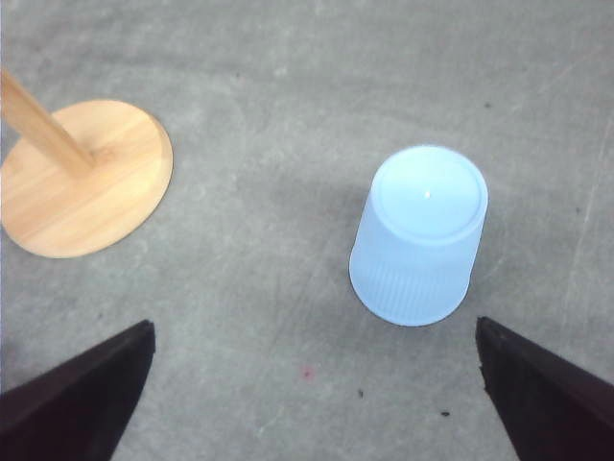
[request] Give me the direct distance from the point at [523, 211] to the point at [59, 214].
1: 66.1 centimeters
2: 36.0 centimeters
[reply] 2
[request] From where this photo was taken, how far away is the point at [523, 211]?
1: 59.9 centimeters
2: 32.2 centimeters
[reply] 2
[request] Along the viewing direction, how far away is the point at [525, 199]?
1: 7.4 centimeters
2: 68.5 centimeters
3: 32.6 centimeters
4: 15.5 centimeters
[reply] 3
[request] Tell me the distance from the viewpoint to the point at [419, 181].
1: 31.3 centimeters
2: 21.8 centimeters
[reply] 2
[request] please estimate depth for the point at [405, 141]
1: 22.5 centimeters
2: 35.8 centimeters
[reply] 2
